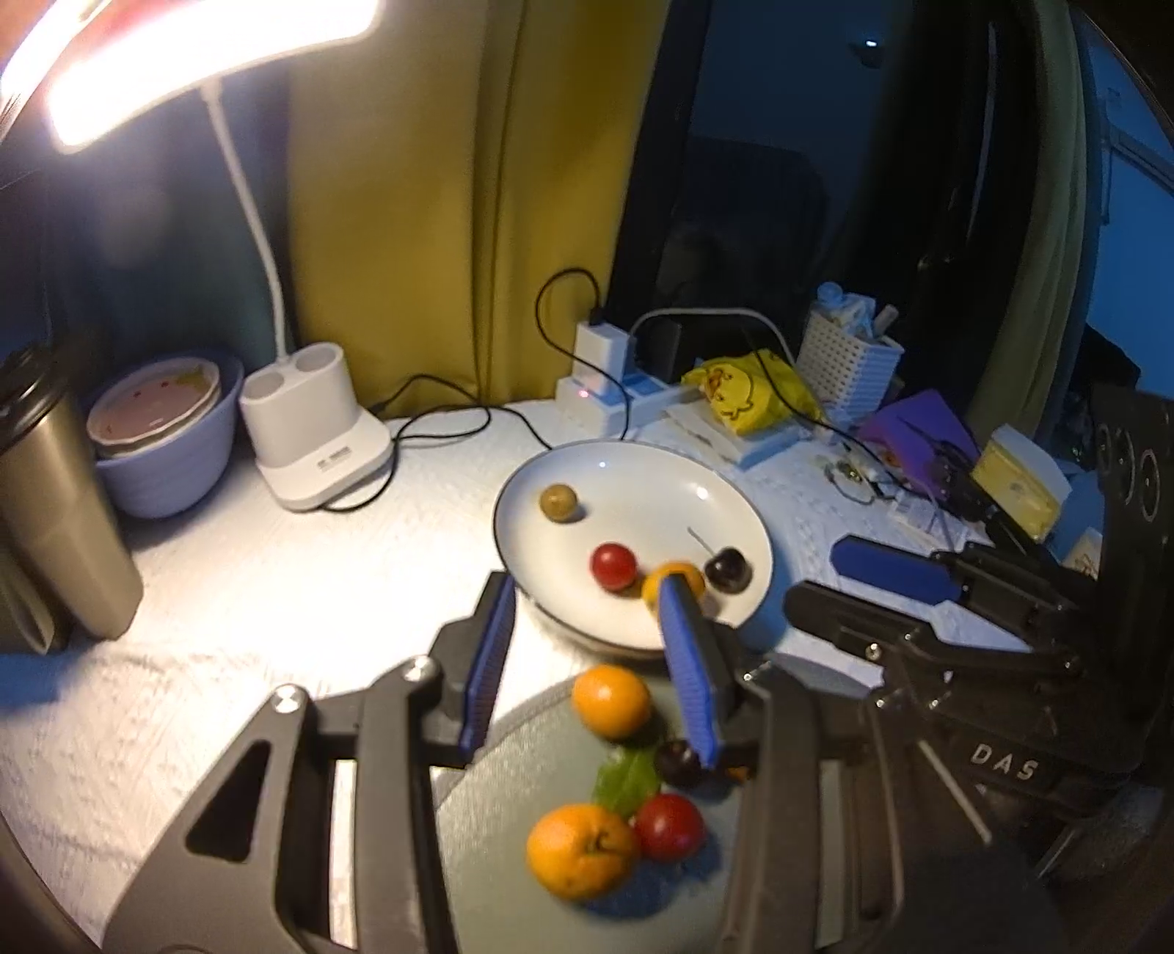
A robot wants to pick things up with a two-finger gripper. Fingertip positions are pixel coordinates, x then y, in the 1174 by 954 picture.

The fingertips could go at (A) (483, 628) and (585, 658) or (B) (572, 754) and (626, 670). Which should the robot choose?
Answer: B

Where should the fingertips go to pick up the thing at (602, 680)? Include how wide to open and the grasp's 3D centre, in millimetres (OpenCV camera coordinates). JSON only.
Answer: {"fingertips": [[565, 771], [635, 659]], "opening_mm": 73, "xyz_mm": [9, 113, 194]}

